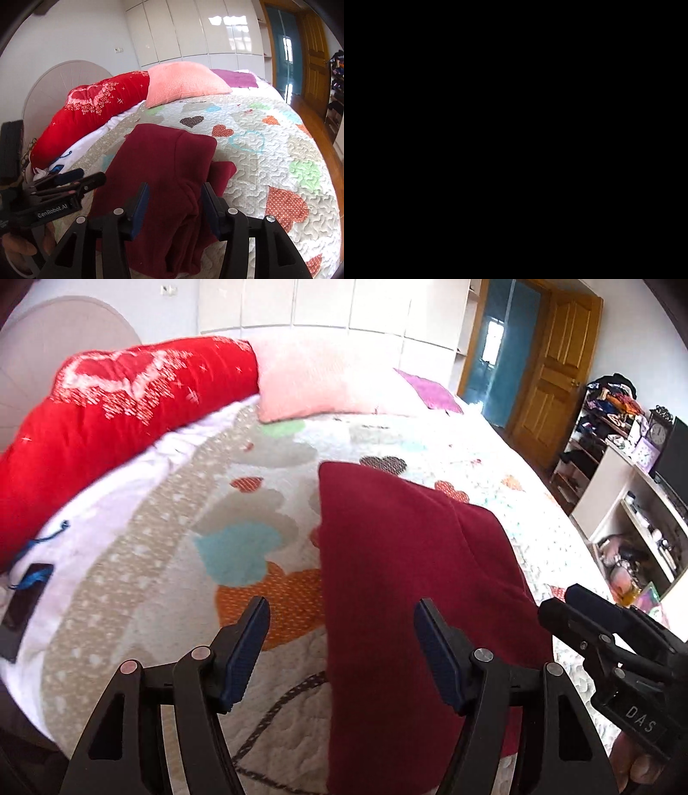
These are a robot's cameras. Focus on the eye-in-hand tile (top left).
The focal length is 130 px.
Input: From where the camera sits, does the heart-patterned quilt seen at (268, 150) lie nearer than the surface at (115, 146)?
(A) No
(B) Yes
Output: (B) Yes
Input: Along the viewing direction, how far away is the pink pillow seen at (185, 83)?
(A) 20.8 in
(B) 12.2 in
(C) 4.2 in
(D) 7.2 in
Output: (A) 20.8 in
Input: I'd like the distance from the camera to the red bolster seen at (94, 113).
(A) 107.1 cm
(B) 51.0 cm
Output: (B) 51.0 cm
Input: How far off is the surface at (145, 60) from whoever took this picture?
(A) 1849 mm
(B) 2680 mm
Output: (A) 1849 mm
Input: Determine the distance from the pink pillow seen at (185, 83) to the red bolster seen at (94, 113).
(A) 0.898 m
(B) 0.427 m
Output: (B) 0.427 m
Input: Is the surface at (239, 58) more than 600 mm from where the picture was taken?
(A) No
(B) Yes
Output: (B) Yes
